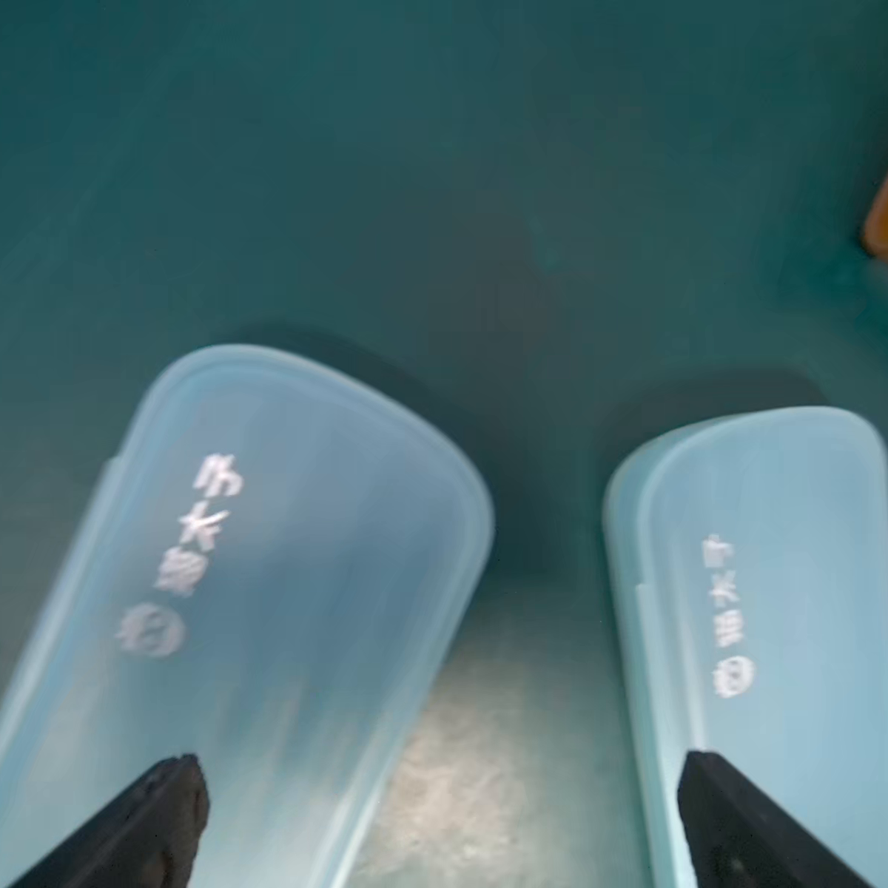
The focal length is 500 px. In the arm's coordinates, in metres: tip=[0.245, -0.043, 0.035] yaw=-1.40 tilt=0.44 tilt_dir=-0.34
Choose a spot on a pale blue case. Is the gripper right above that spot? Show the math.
Pale blue case: at (765, 676)
Spot straight below the gripper: (424, 690)
Error right in the picture ≈ 0.085 m
Error up in the picture ≈ 0.000 m
Picture right, in the arm's axes = (cos(yaw), sin(yaw)) = (cos(-1.40), sin(-1.40)) = (0.170, -0.985)
Picture up, in the arm's axes = (-sin(yaw), cos(yaw)) = (0.985, 0.170)
Move = error right × picture right + error up × picture up = 0.085 × (0.170, -0.985) + 0.000 × (0.985, 0.170) = (0.014, -0.084) m
Target = tip + move = (0.245, -0.043) + (0.014, -0.084) = (0.259, -0.127) m
Length of the move = √(0.014² + (-0.084)²) = 0.085 m
Lined up (within 0.02 m)? 0.085 ≥ 0.02, so no
